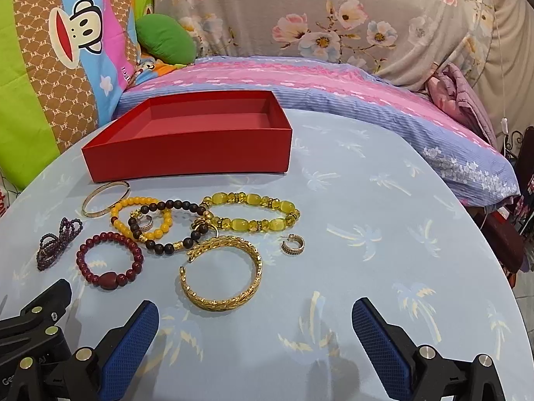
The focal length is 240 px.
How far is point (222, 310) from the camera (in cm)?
14.4
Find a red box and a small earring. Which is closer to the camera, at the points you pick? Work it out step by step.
Red box: at (214, 131), depth ≈ 21.5 cm
Small earring: at (292, 236), depth ≈ 18.7 cm
Comparison: 18.7 < 21.5
Closer to the camera: small earring
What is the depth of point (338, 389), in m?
0.109
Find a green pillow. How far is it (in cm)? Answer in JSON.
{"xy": [167, 42], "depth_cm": 70.5}
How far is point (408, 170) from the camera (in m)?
0.288
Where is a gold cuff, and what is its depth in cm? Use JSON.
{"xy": [212, 305], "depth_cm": 14.1}
